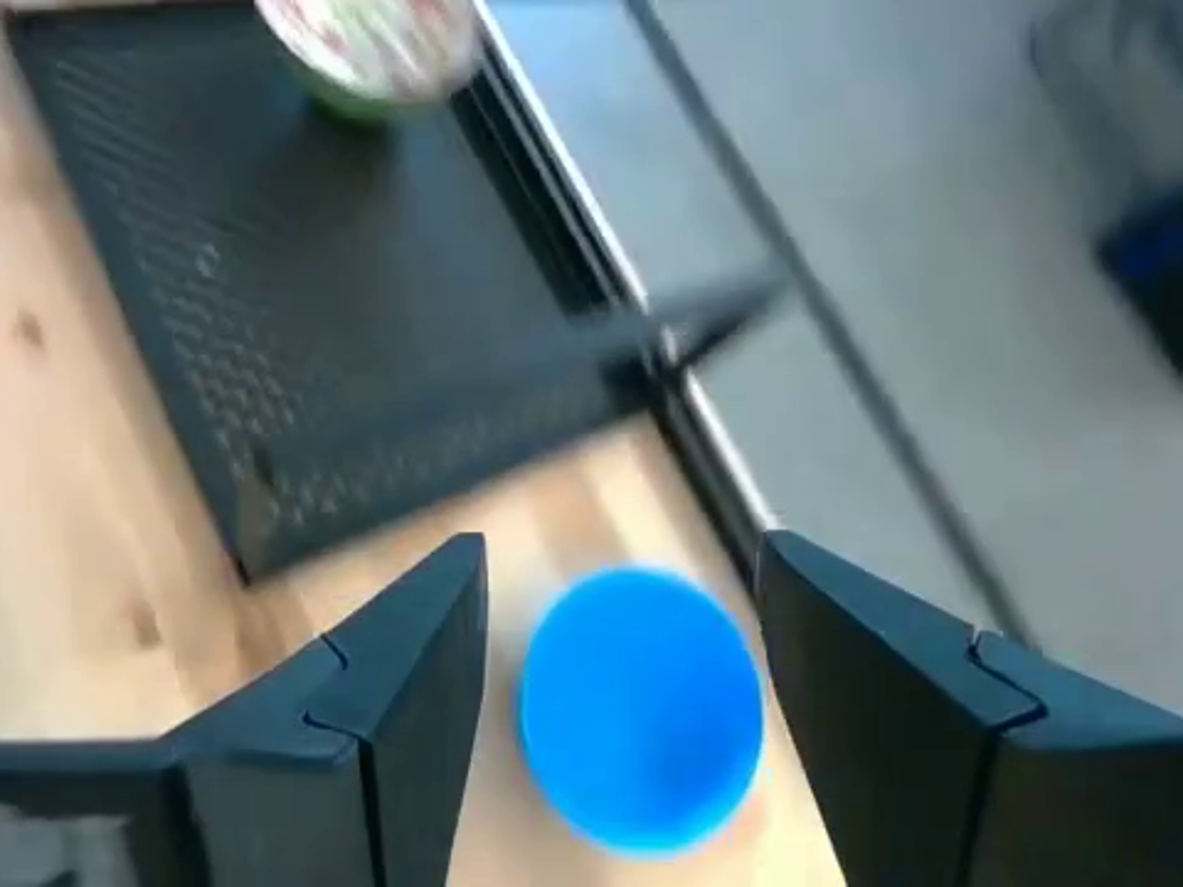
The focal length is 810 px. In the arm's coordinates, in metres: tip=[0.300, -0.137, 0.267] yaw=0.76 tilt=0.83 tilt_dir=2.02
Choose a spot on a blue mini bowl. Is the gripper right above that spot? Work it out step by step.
Blue mini bowl: at (639, 703)
Spot straight below the gripper: (391, 727)
Error right in the image ≈ 0.120 m
Error up in the image ≈ 0.014 m
Image right, in the arm's axes = (cos(yaw), sin(yaw)) = (cos(0.76), sin(0.76)) = (0.725, 0.689)
Image up, in the arm's axes = (-sin(yaw), cos(yaw)) = (-0.689, 0.725)
Move = error right × image right + error up × image up = 0.120 × (0.725, 0.689) + 0.014 × (-0.689, 0.725) = (0.077, 0.093) m
Goal = tip + move = (0.300, -0.137) + (0.077, 0.093) = (0.377, -0.044) m
Length of the move = √(0.077² + 0.093²) = 0.121 m
Lined up (within 0.02 m)? 0.121 ≥ 0.02, so no
